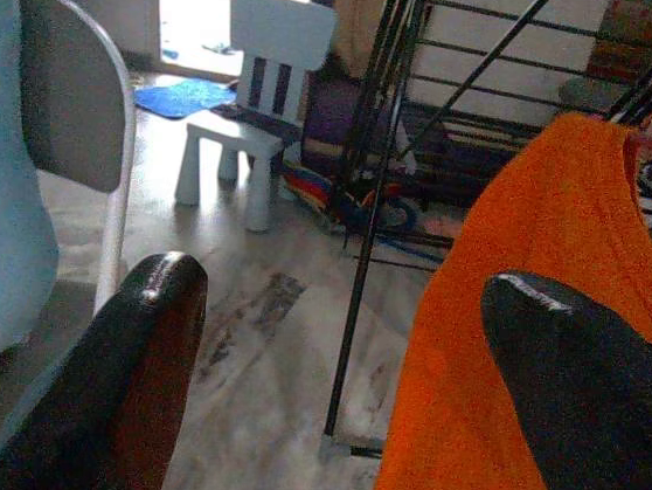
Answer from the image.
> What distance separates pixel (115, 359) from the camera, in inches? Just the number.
2.4
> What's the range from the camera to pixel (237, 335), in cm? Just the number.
105.3
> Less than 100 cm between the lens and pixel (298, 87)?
No.
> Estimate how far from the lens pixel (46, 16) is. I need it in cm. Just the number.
46.1
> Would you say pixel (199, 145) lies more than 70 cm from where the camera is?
Yes.
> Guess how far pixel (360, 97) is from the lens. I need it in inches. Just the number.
39.9
